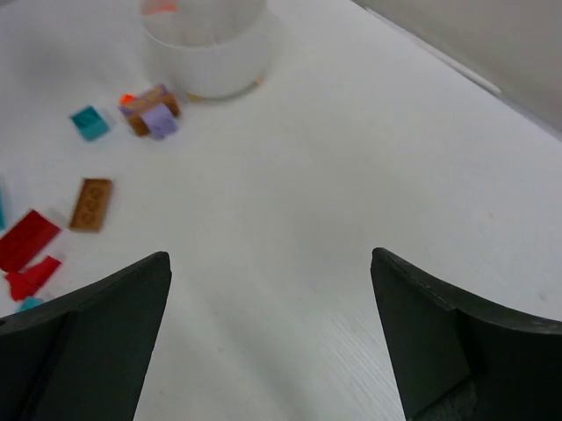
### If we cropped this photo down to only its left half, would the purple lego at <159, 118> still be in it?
yes

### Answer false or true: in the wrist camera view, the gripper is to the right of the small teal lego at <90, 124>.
true

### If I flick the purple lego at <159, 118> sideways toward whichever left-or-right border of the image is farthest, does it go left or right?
right

